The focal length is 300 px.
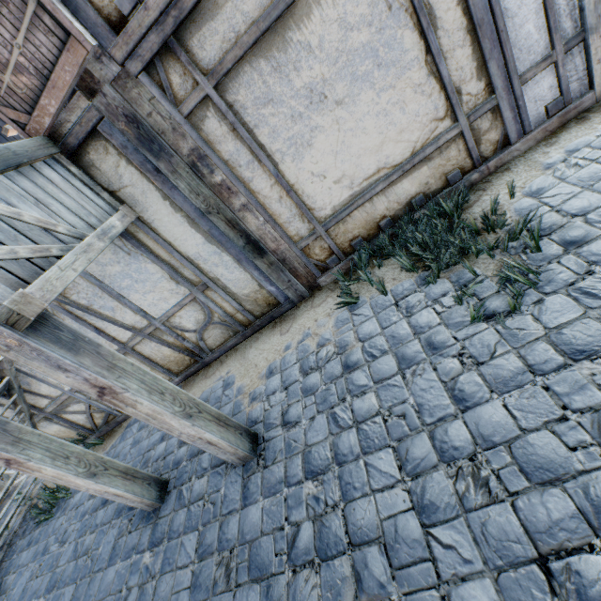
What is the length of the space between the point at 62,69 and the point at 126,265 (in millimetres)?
1915

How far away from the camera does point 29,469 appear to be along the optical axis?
268cm

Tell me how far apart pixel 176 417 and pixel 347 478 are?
1407mm

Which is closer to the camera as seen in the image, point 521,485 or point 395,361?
point 521,485

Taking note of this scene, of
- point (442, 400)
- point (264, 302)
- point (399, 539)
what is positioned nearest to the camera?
point (399, 539)

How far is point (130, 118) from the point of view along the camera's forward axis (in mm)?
2768

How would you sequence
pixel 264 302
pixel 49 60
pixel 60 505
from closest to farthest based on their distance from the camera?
pixel 49 60 < pixel 264 302 < pixel 60 505

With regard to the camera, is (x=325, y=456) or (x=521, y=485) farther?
(x=325, y=456)

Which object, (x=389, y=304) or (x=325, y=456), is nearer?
(x=325, y=456)

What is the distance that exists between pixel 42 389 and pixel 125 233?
3.34 m

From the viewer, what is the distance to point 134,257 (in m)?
3.60

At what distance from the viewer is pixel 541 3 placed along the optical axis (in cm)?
257

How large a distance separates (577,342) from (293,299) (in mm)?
2900

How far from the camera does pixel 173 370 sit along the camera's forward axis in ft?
15.6

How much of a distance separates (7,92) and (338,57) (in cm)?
279

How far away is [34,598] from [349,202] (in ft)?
20.2

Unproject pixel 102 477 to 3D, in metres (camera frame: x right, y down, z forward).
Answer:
(-1.95, 1.75, 2.97)

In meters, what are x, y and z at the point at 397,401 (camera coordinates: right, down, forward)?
(0.75, 0.78, 2.32)

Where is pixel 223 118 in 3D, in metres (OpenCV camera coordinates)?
(-0.74, -1.74, 2.88)

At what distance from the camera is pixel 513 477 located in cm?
162

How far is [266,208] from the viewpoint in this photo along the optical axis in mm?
3410

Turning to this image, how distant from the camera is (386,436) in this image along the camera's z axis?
2.21 meters

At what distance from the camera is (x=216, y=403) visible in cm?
389
